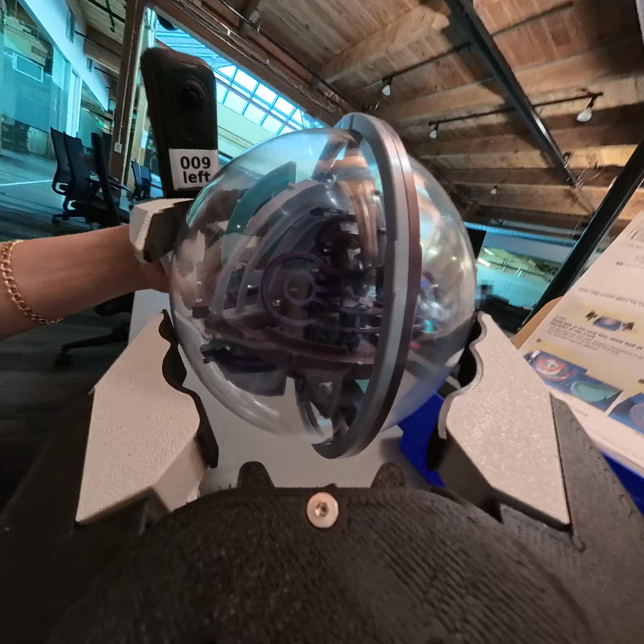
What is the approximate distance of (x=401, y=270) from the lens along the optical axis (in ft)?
0.253

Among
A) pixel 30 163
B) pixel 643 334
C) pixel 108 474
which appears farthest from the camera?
pixel 30 163

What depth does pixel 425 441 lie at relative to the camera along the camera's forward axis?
1.102ft

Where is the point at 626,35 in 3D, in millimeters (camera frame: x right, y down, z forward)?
(2664, -2511, 2365)

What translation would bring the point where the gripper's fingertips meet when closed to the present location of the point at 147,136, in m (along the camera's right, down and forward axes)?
(-3.229, -3.412, 4.834)

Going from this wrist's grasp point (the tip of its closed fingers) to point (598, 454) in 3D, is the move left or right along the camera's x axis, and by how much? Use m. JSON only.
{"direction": "right", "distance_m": 0.065}

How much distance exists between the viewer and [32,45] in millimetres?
4030

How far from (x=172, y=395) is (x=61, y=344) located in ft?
6.041

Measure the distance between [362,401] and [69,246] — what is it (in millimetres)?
297

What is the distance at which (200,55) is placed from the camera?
15.347 ft

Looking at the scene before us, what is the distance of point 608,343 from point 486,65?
14.708ft

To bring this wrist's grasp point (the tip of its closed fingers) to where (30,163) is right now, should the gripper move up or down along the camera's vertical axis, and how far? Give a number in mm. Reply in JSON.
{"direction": "up", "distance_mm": 2511}

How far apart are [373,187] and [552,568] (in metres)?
0.100

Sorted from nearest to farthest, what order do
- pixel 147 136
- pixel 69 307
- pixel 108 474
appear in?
pixel 108 474
pixel 69 307
pixel 147 136

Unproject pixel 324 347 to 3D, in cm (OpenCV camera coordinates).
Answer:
(0.1, 0.9, 9.4)

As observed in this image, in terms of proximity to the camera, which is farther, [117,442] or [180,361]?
[180,361]

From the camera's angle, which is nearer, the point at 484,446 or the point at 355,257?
the point at 484,446

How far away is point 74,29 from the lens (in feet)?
15.844

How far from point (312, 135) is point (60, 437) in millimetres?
122

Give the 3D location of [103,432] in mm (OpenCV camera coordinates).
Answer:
(-54, 27, 67)

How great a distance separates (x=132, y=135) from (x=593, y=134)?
666.3cm

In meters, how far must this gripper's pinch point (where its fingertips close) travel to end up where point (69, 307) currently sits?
0.255

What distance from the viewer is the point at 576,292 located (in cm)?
49.1

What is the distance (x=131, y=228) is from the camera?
11.9 centimetres

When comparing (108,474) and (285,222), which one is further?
(285,222)

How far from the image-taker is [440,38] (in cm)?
310.3

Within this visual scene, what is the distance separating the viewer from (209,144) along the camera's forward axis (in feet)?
0.704
